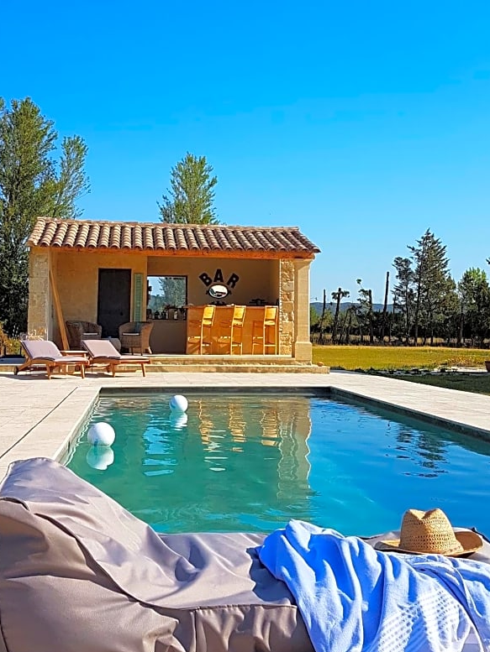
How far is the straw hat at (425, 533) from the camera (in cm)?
275.6
